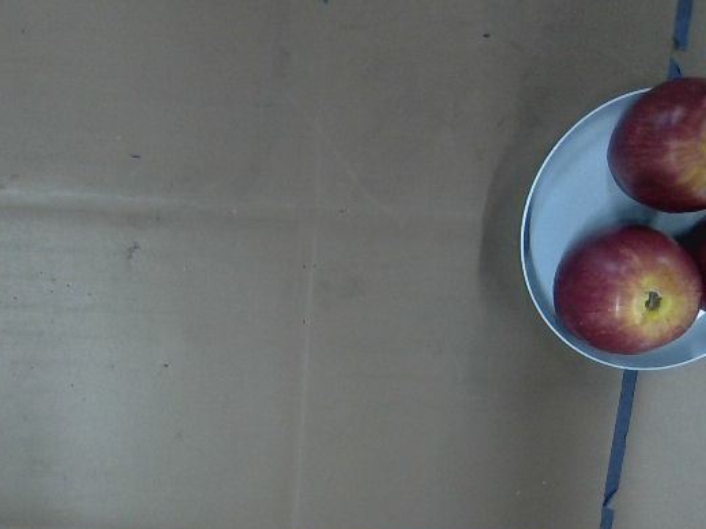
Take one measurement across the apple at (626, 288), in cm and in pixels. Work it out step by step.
True size: about 7.5 cm
Edges: (603, 232), (650, 348)
Size in pixels = sqrt((650 - 603)^2 + (348 - 232)^2) = 125 px
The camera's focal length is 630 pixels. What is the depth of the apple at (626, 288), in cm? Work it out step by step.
Distance from the camera = focal length * true size / size in pixels = 630 * 7.5 / 125 = 37.8 cm
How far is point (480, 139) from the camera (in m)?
0.414
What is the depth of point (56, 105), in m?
0.404
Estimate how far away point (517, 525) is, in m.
0.465
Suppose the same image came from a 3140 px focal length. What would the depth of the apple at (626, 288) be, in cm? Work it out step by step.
Distance from the camera = focal length * true size / size in pixels = 3140 * 7.5 / 125 = 188.4 cm
